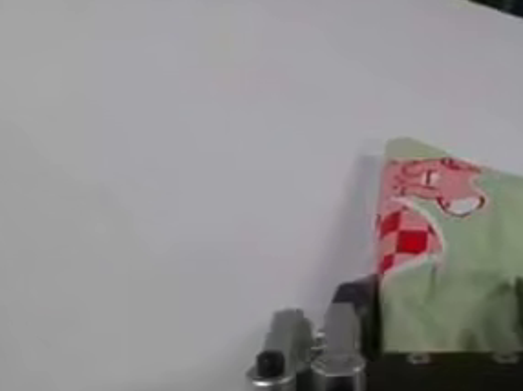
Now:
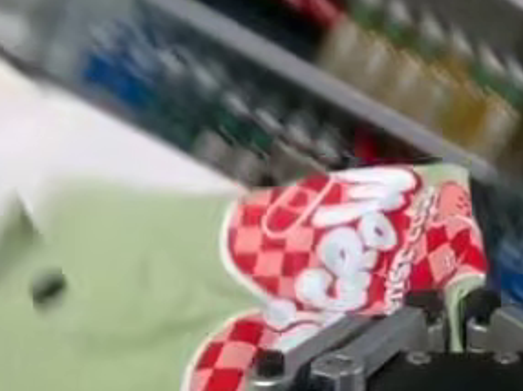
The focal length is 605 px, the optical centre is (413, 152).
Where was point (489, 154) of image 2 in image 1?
out of view
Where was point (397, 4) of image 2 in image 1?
out of view
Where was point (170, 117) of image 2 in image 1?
out of view
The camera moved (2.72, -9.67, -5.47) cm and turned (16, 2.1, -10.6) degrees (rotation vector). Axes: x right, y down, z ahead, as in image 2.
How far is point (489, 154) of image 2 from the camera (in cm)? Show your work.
Match in image 1: out of view, so can't triangulate
Estimated depth ≈ 131.2 cm
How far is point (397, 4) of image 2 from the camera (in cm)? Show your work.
Match in image 1: out of view, so can't triangulate
Estimated depth ≈ 129.0 cm
